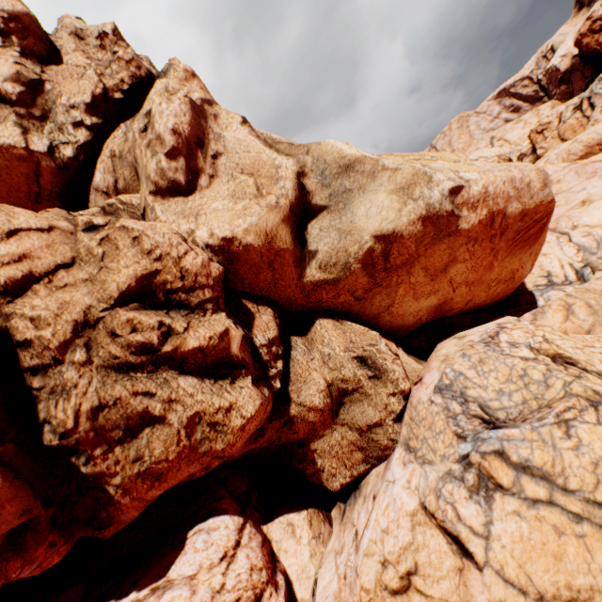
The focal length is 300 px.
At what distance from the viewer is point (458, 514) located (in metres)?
5.91

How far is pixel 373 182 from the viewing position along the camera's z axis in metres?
7.52

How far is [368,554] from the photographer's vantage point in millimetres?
6305

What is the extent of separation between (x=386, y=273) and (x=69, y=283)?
756 centimetres

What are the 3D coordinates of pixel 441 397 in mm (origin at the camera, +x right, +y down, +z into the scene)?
(3482, 2387, 7453)

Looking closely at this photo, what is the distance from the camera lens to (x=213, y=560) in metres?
8.07

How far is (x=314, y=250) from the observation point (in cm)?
822

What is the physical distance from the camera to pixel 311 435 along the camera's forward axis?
30.9 feet

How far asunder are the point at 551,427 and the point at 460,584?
341cm

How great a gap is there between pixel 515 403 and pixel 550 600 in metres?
3.28

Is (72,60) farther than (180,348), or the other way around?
(72,60)

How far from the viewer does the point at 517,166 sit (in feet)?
24.5

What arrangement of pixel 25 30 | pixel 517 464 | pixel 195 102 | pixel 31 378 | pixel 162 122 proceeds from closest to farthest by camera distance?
pixel 517 464 → pixel 31 378 → pixel 162 122 → pixel 195 102 → pixel 25 30

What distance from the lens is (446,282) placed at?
8516 millimetres

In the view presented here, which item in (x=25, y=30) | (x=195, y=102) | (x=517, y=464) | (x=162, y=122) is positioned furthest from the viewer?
(x=25, y=30)

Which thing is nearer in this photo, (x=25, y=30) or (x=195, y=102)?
(x=195, y=102)

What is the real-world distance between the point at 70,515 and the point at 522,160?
54762mm

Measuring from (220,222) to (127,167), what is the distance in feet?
15.4

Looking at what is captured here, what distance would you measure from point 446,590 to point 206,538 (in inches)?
246

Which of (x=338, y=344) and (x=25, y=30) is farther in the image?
(x=25, y=30)

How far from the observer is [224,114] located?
9055 mm

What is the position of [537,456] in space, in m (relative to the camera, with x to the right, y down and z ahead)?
(4.48, 2.95, 5.70)

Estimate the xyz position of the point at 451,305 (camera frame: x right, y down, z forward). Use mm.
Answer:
(4753, 133, 9477)
